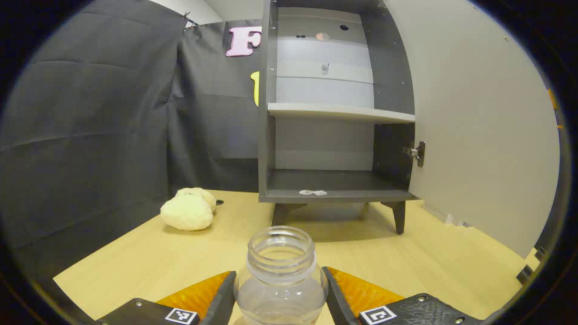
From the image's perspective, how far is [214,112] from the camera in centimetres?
104.9

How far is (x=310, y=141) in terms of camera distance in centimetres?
64.6

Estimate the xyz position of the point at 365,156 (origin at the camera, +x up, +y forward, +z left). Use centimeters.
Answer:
(2.6, 65.8, -27.7)

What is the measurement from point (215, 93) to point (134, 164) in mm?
680

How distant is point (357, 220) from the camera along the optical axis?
552 mm

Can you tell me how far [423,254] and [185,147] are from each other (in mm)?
1239

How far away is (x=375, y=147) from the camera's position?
628 mm

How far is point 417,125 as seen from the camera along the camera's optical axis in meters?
0.374

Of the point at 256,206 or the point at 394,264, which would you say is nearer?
the point at 394,264

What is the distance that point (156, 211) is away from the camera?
868 mm

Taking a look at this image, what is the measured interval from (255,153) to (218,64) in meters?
0.767

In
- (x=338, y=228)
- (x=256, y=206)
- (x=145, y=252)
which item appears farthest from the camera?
(x=256, y=206)

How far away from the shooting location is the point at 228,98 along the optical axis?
1060mm

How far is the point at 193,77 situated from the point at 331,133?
3.290 ft

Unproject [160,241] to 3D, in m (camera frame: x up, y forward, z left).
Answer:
(-0.229, 0.379, 0.330)

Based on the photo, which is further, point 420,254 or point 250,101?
point 250,101

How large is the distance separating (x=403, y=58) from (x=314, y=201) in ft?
1.653

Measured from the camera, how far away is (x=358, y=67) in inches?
24.76

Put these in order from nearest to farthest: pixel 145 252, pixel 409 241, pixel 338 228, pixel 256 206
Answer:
1. pixel 145 252
2. pixel 409 241
3. pixel 338 228
4. pixel 256 206

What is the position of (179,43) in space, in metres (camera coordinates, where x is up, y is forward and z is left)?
(1.064, 1.039, 0.813)

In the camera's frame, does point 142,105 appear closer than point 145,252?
No

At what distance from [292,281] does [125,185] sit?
1014mm

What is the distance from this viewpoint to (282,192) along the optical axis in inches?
16.92
